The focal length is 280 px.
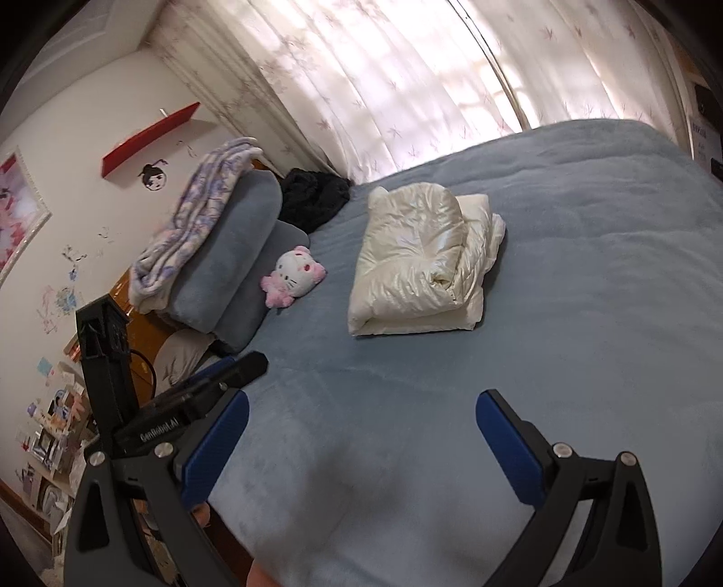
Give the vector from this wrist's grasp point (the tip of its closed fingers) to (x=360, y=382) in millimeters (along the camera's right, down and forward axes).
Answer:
(-4, 95, 392)

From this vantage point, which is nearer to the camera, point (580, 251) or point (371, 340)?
point (580, 251)

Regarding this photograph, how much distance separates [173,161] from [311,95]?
889 millimetres

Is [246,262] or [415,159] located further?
[415,159]

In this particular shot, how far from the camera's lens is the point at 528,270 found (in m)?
0.456

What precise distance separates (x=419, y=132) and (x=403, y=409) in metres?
1.247

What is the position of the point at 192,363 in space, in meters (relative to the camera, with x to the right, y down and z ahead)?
(-0.610, 0.184, 0.864)

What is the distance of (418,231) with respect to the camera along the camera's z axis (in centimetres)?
50.6

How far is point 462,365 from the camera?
419 mm

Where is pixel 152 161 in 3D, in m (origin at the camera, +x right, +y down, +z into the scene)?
(-1.211, -0.871, 1.092)

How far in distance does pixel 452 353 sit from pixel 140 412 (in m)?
0.431

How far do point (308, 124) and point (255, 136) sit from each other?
1.351 ft

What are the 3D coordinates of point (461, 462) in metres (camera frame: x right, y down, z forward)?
(0.130, 0.198, 0.316)

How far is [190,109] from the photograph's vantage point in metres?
1.112

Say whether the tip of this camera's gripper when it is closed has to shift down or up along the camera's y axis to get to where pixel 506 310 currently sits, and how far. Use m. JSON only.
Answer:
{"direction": "up", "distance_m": 0.039}

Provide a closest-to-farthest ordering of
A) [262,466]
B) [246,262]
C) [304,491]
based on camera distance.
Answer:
[304,491] < [262,466] < [246,262]

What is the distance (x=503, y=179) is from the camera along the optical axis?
0.699 m

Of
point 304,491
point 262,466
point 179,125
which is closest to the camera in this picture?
point 304,491

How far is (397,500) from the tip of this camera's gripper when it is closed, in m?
0.299

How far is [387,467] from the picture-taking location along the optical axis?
0.370 metres

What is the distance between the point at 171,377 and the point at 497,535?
1.037m

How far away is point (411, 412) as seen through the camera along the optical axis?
0.416 metres

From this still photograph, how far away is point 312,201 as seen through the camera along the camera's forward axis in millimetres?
1348

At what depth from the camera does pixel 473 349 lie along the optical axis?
427mm

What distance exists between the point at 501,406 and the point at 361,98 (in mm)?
1443

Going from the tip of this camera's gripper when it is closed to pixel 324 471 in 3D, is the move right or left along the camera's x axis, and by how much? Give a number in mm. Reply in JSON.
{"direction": "left", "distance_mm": 64}

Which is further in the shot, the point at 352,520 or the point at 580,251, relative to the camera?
the point at 580,251
